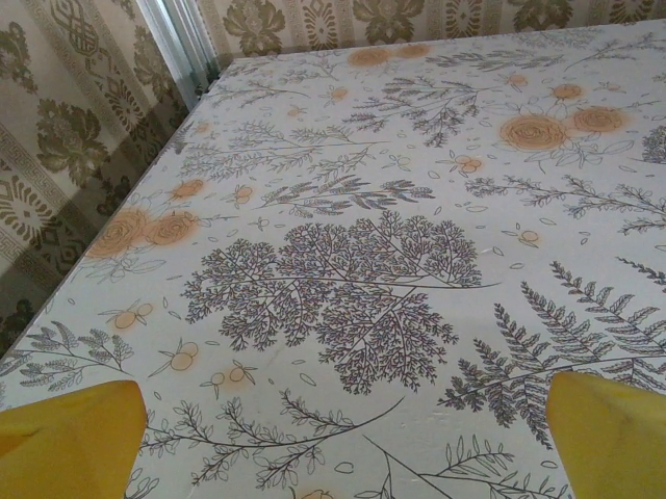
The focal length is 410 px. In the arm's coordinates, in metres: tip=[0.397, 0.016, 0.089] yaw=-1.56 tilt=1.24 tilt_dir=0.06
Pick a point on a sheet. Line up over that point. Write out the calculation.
Sheet: pixel (348, 281)
Where the gripper would land: (375, 485)
Gap right in the picture ~ -0.007 m
Gap up in the picture ~ 0.094 m
Picture right, in the arm's axes = (cos(yaw), sin(yaw)) = (cos(-1.56), sin(-1.56)) = (0.011, -1.000)
Picture up, in the arm's axes = (-sin(yaw), cos(yaw)) = (1.000, 0.011)
Move = gap right * picture right + gap up * picture up = -0.007 * (0.011, -1.000) + 0.094 * (1.000, 0.011) = (0.094, 0.008) m
New position = tip + move = (0.397, 0.016) + (0.094, 0.008) = (0.491, 0.024) m
Length of the move = sqrt(0.094**2 + 0.008**2) = 0.094 m
Lined up to begin with (within 0.02 m)? 0.094 >= 0.02, so no
